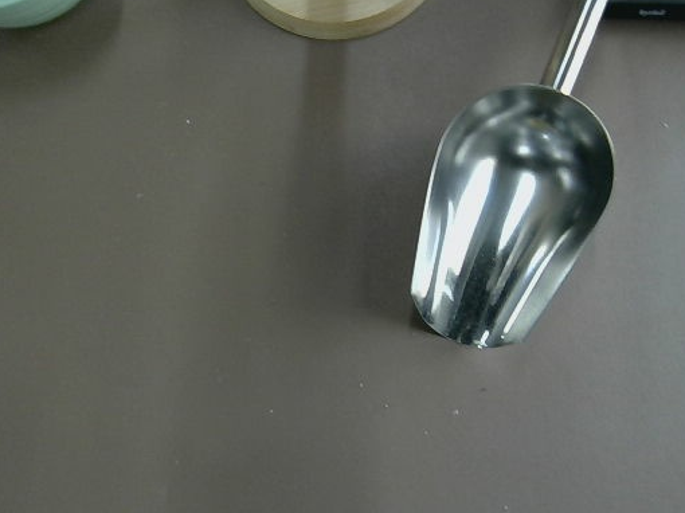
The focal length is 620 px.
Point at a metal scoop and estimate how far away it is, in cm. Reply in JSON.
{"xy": [521, 179], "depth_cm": 35.8}
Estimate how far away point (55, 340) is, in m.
0.376
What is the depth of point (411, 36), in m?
0.407
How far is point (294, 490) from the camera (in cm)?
35.2
